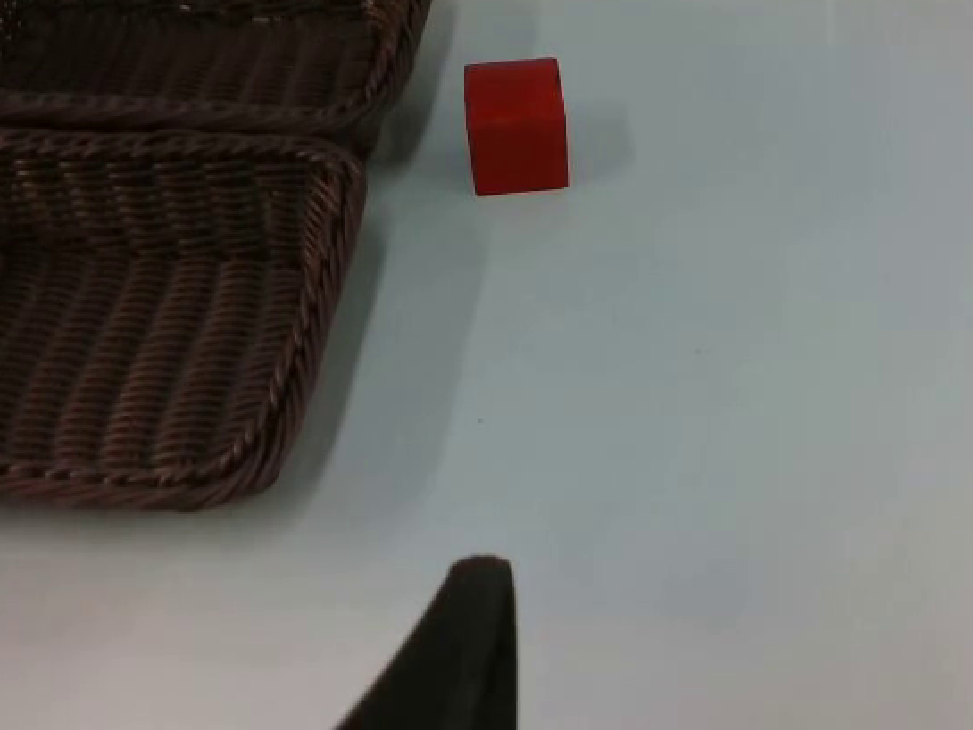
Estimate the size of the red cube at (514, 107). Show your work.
True size ≈ 6.6 cm
Endpoints: (511, 61), (520, 189)
Size in the image = √((520 - 511)² + (189 - 61)²) = 128 px
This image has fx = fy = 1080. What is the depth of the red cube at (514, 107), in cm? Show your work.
Depth = focal length × true size / size in the image = 1080 × 6.6 / 128 = 55.7 cm
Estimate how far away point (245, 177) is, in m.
0.512
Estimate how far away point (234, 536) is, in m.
0.449
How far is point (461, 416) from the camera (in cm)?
48.3
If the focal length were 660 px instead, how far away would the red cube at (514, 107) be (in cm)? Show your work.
Depth = focal length × true size / size in the image = 660 × 6.6 / 128 = 34.0 cm
